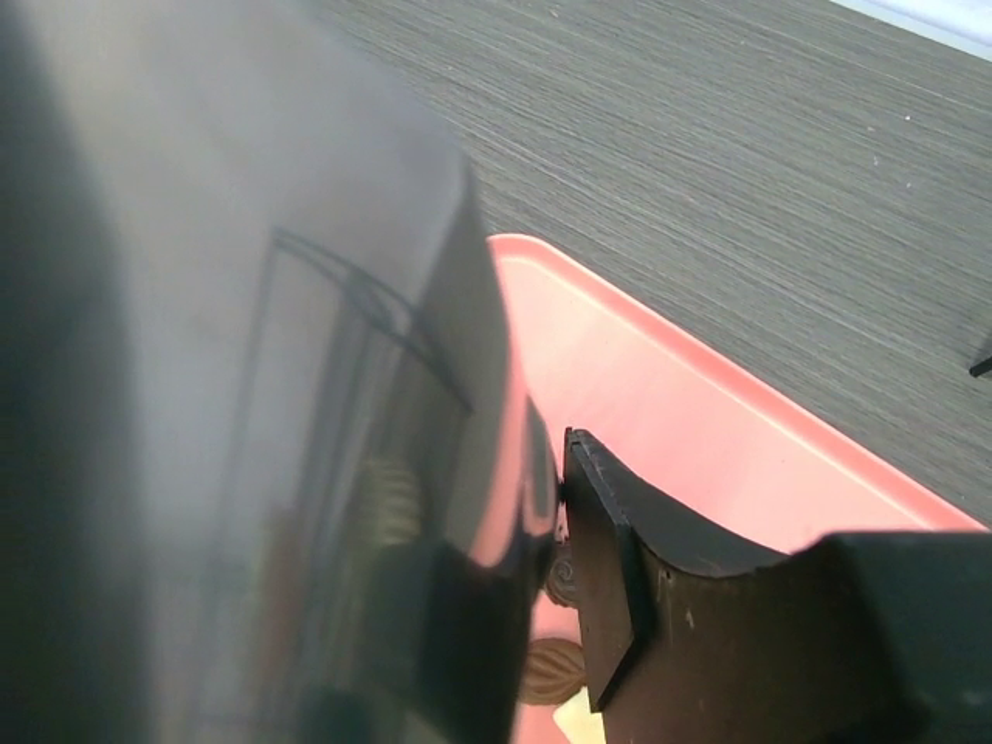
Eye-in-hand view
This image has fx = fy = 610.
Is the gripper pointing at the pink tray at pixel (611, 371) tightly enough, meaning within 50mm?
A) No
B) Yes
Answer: A)
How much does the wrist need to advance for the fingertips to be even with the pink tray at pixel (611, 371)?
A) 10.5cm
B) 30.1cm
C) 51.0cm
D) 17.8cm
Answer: A)
